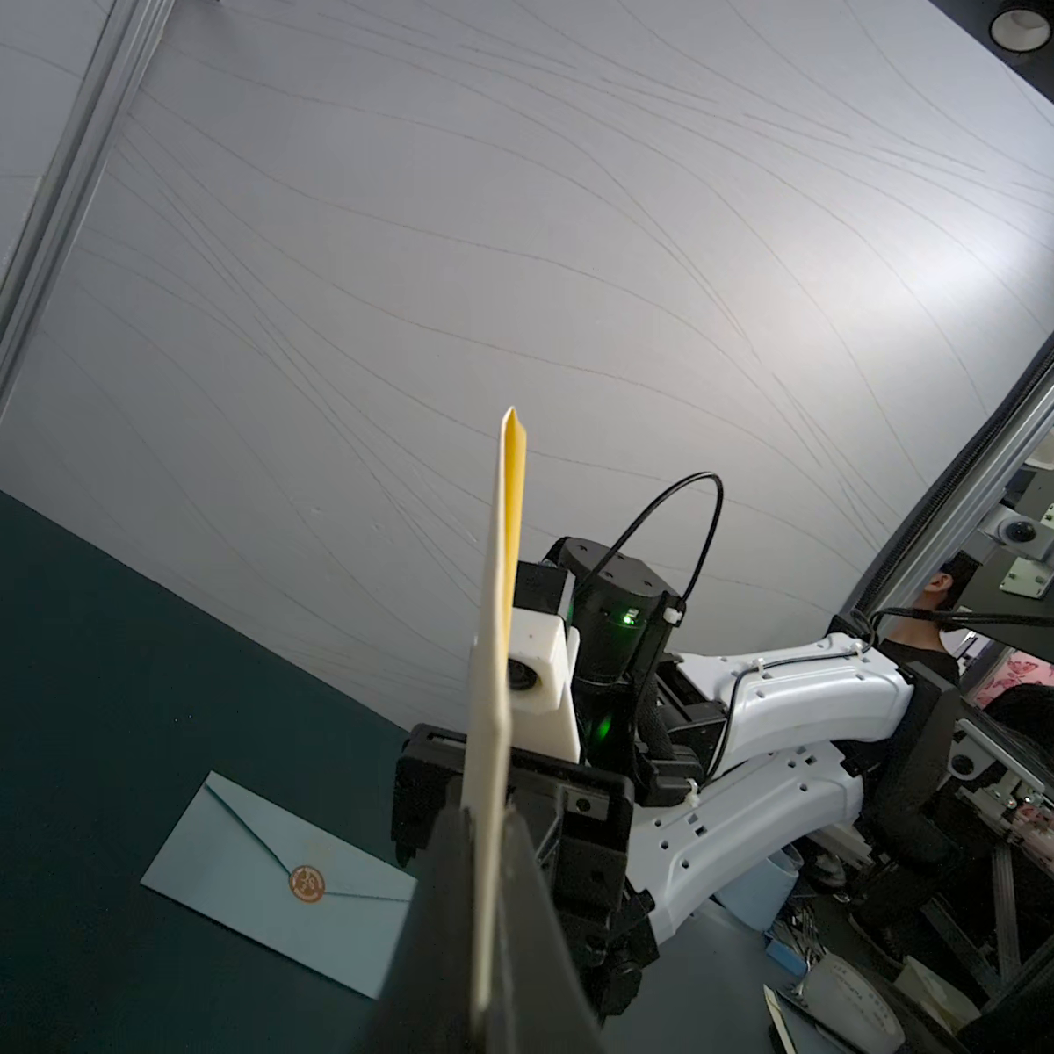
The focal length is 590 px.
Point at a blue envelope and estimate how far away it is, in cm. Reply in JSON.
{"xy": [249, 865], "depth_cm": 45.2}
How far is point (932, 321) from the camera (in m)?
0.653
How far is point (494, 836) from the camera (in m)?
0.081
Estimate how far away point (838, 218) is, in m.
0.638
